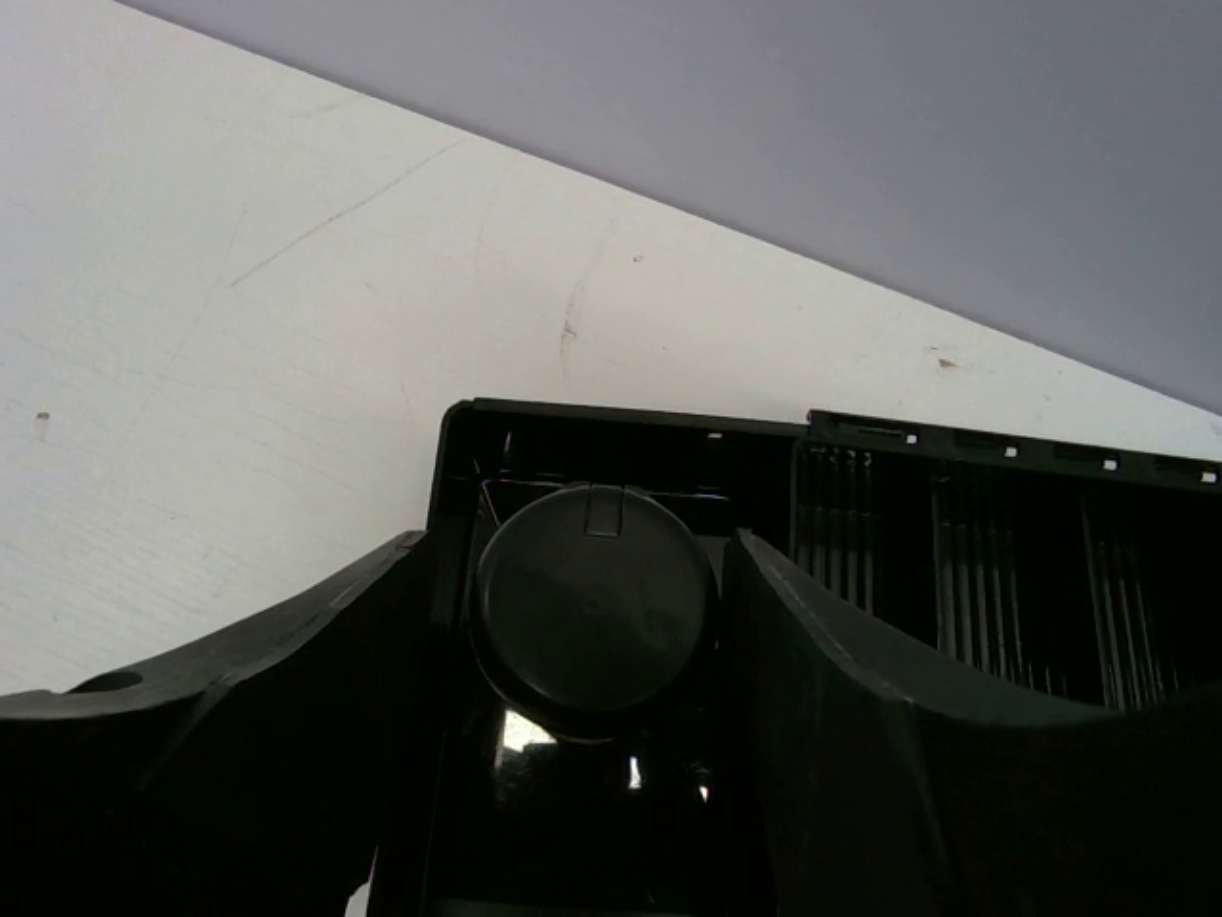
Input: Is the round black cap farther from the camera than the black slotted plastic tray, or is it the other way around?
Output: black slotted plastic tray
Input: What's the actual width across the round black cap? [mm] No need to be exact.
Output: 38
